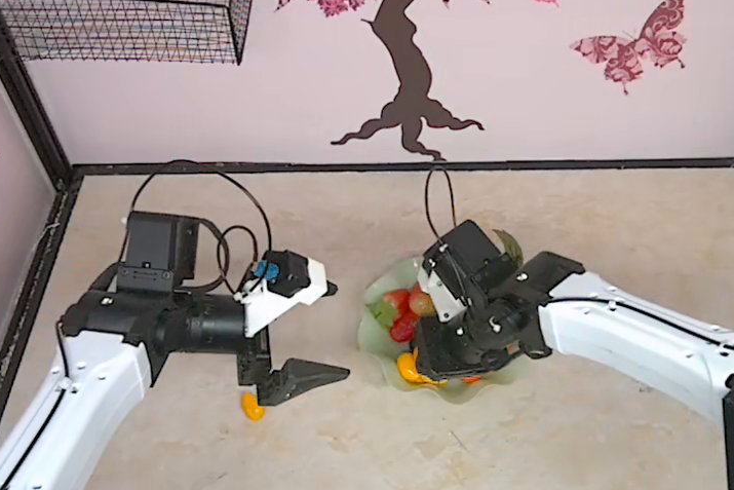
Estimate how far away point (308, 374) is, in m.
0.691
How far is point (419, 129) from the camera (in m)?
1.232
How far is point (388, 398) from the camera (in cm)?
96.7
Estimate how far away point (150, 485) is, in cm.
90.7
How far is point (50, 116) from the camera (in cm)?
118.3
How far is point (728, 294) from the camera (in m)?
1.079
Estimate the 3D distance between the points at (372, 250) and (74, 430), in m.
0.674
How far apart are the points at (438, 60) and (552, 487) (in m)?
0.633
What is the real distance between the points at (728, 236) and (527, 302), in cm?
64.8
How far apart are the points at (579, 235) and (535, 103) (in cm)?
22.5
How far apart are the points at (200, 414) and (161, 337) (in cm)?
40.0
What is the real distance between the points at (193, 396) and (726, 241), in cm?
81.5
